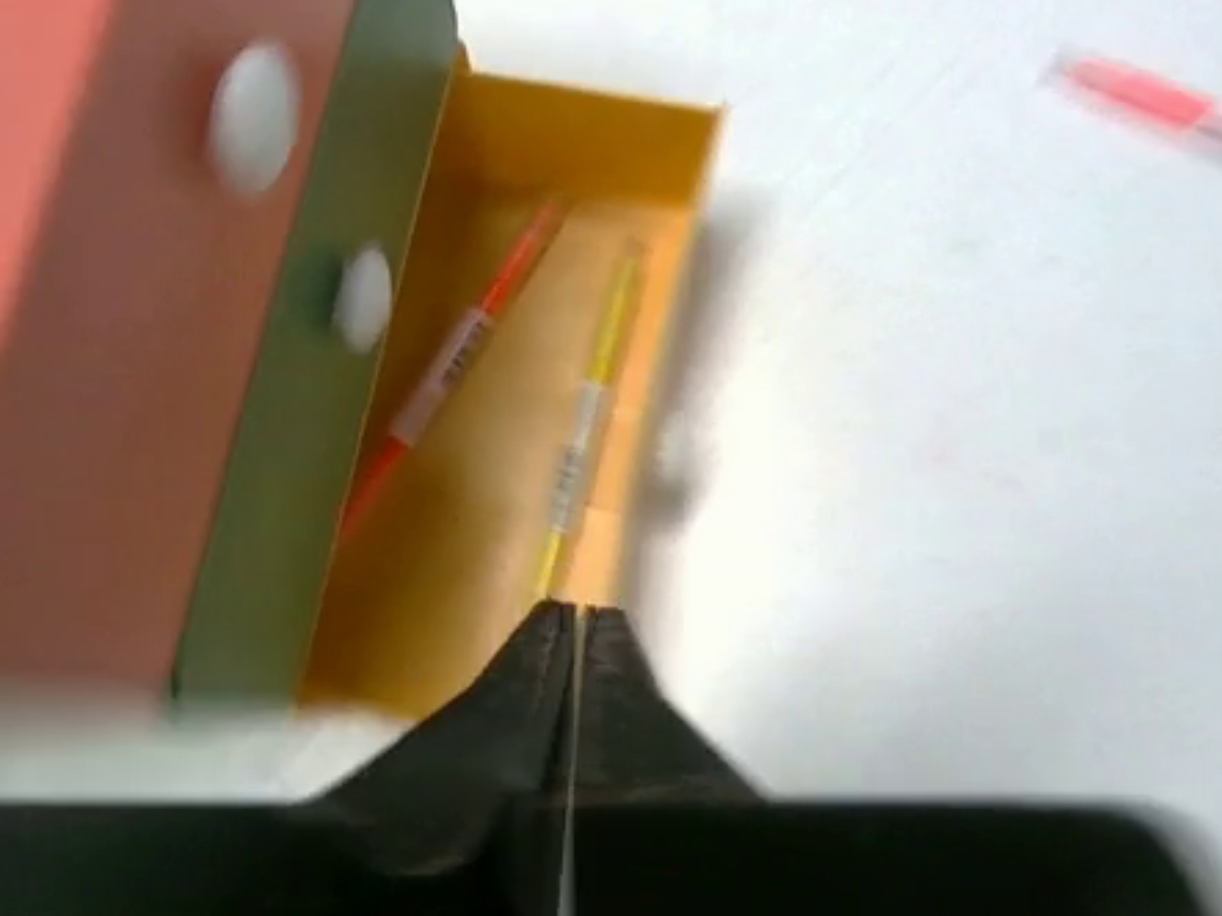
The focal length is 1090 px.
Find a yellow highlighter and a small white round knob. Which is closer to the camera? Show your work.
Yellow highlighter: pixel (619, 307), depth ≈ 35.0 cm
Small white round knob: pixel (257, 100), depth ≈ 16.4 cm
Depths: 16.4 < 35.0
Answer: small white round knob
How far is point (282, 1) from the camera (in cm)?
17.6
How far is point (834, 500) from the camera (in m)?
0.34
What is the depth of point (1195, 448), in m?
0.34
